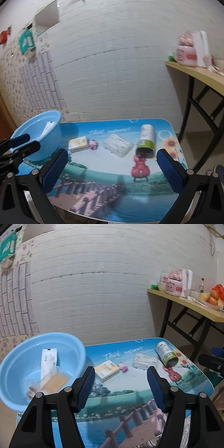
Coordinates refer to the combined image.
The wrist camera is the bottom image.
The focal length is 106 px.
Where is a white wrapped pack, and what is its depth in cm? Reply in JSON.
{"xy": [144, 362], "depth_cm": 31.7}
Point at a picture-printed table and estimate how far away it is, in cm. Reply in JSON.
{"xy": [121, 413], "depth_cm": 19.0}
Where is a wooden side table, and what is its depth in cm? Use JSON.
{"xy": [198, 308], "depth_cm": 36.5}
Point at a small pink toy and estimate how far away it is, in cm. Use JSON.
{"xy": [124, 367], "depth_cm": 29.8}
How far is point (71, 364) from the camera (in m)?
0.274
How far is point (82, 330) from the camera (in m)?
0.800
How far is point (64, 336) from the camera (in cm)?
27.7
